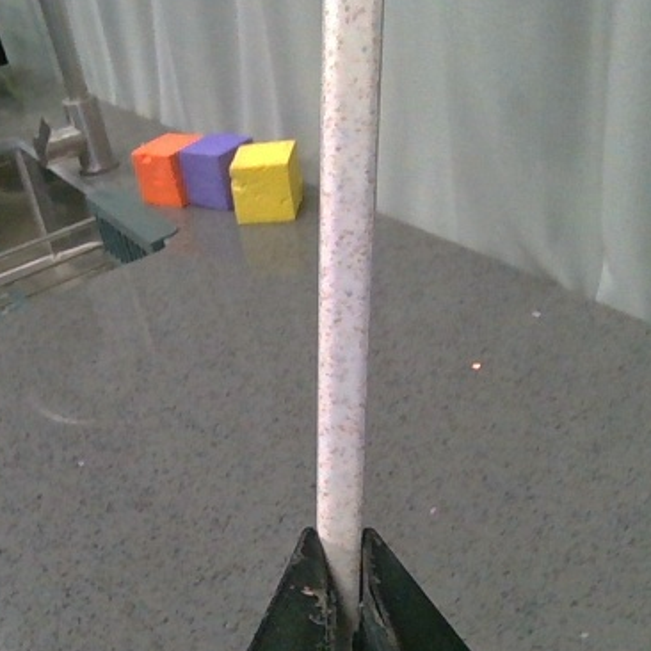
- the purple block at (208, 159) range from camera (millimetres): 744
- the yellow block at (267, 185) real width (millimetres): 70
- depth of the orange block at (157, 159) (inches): 30.6
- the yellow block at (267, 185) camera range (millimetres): 708
